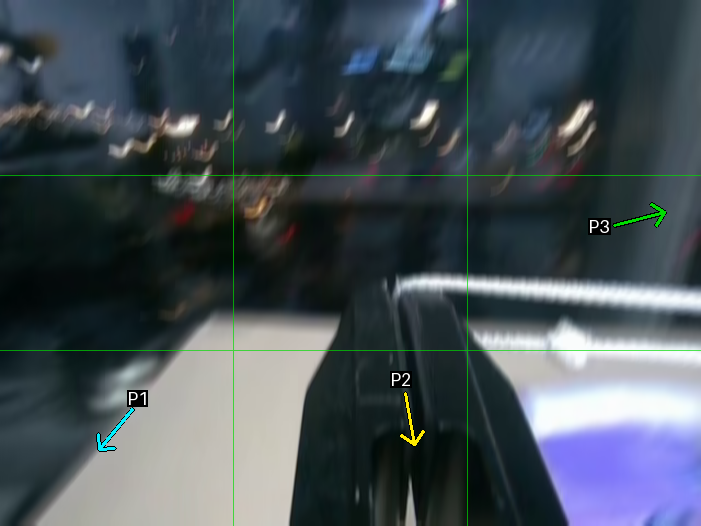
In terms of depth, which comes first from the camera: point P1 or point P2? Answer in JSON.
{"answer": "point P2"}
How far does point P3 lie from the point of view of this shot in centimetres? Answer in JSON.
{"answer_cm": 76.1}
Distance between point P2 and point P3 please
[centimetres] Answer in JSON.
{"answer_cm": 89.5}
